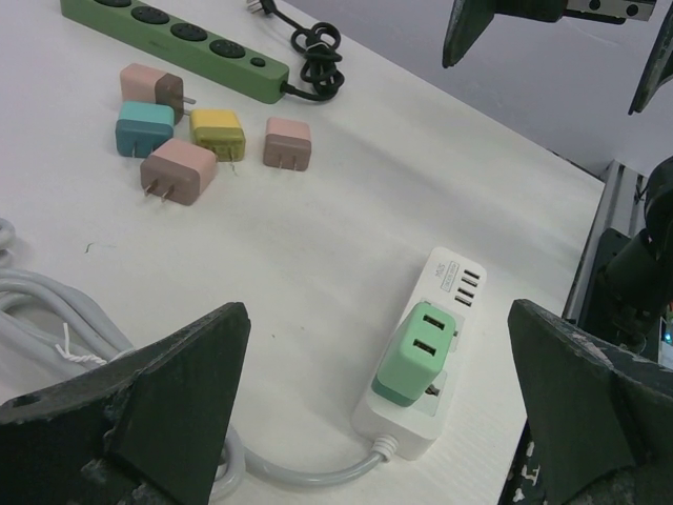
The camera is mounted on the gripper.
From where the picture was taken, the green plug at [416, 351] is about 22.6 centimetres away.
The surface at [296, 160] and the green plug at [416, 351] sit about 24.8 centimetres from each other.
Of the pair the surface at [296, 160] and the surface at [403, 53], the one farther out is the surface at [403, 53].
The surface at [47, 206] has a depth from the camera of 33.7 centimetres.
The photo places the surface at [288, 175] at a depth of 42.4 centimetres.
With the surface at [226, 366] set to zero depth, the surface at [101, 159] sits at 25.0 centimetres.
